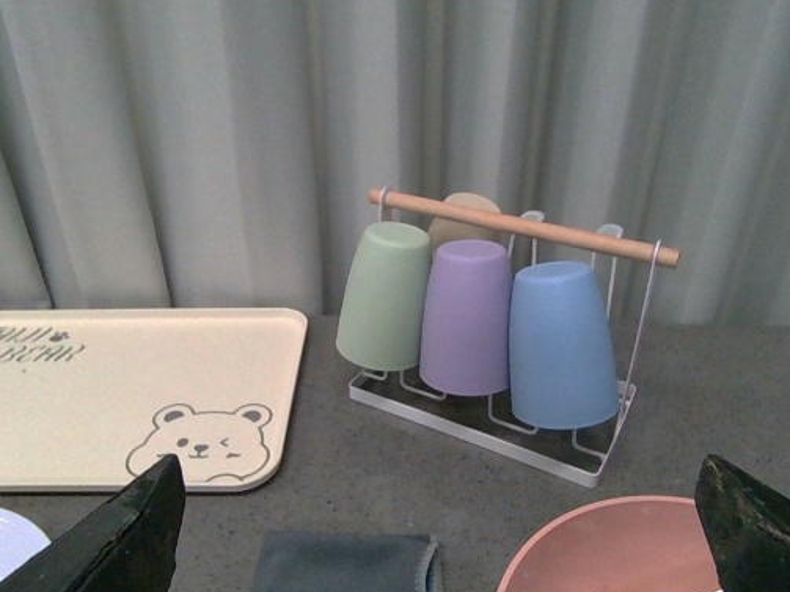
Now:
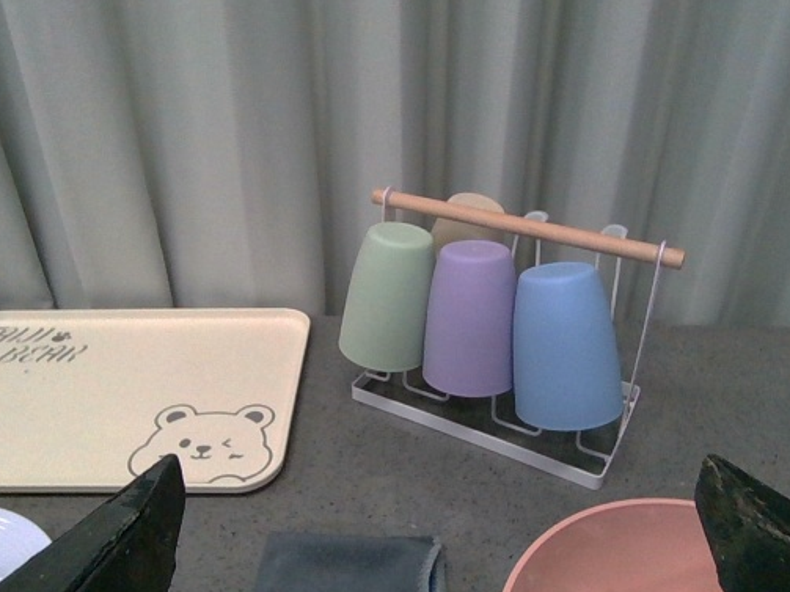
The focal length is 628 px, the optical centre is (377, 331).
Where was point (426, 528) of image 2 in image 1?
[423, 526]
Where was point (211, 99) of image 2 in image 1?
[208, 99]
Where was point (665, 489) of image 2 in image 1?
[660, 487]
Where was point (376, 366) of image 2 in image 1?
[373, 365]
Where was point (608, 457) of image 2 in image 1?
[604, 456]
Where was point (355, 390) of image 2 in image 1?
[352, 389]
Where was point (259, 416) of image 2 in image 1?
[257, 416]
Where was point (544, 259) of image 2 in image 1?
[540, 259]
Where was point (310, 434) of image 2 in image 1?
[307, 433]
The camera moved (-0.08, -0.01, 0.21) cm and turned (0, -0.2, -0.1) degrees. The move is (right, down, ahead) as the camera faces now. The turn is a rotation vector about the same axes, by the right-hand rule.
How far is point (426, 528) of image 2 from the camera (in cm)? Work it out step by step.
In image 1: (423, 526)
Lens distortion: small
Corrected for the turn = (423, 526) rotated by (0, 0.2, 0.1) degrees = (425, 526)
Disparity in y = 526 − 528 = -2 px, too small to triangulate
Depth by eye ≈ 44.6 cm
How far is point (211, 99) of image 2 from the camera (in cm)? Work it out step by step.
In image 1: (208, 99)
Lens distortion: small
Corrected for the turn = (208, 99) rotated by (0, 0.2, 0.1) degrees = (211, 99)
Disparity in x = 211 − 211 = 0 px, too small to triangulate
Depth by eye ≈ 59.0 cm
